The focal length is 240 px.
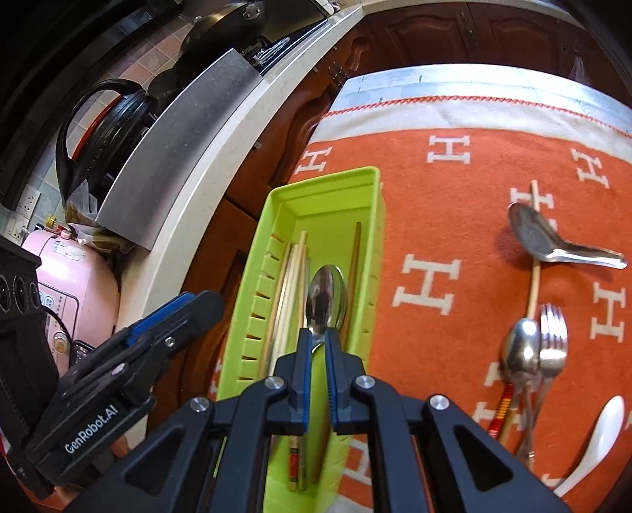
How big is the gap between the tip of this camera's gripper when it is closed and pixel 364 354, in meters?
0.053

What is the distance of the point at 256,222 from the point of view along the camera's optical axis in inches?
13.64

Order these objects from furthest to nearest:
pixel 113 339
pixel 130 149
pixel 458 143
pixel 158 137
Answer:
pixel 130 149
pixel 158 137
pixel 458 143
pixel 113 339

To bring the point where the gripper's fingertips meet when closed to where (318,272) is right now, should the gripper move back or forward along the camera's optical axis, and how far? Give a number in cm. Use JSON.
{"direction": "forward", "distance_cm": 7.2}

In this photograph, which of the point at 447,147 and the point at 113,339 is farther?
the point at 447,147

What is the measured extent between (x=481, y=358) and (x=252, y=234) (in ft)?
1.052

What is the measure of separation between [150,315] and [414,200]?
0.766ft

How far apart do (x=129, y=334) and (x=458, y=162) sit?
30.9 cm

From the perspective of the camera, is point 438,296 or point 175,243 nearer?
point 438,296

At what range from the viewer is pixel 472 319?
14.5cm

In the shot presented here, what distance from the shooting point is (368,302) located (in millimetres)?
164

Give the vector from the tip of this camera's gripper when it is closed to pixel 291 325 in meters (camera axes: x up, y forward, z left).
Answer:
(-0.013, 0.088, 0.024)

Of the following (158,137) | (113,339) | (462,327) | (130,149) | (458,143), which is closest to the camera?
(113,339)

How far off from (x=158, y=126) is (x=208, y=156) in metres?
0.088

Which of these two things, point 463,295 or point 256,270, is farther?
point 256,270

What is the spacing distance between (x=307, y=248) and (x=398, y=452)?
0.691 ft

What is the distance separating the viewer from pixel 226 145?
0.837 feet

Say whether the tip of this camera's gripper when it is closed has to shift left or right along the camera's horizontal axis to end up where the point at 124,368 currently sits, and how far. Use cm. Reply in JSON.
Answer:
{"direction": "left", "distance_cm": 7.2}

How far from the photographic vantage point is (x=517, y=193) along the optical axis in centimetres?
14.8

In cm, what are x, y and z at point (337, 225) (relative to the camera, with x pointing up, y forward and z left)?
(4.6, 23.3, -2.0)

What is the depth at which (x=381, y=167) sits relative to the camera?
235 mm

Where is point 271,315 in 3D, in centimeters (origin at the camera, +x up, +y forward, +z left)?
(-4.2, 23.0, 4.3)

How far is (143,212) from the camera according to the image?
0.237 metres

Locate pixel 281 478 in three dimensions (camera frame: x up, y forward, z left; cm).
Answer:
(-19.0, 16.0, 3.2)

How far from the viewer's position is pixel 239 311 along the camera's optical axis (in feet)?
0.668

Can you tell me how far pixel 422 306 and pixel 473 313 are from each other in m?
0.041

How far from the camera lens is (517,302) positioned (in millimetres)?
128
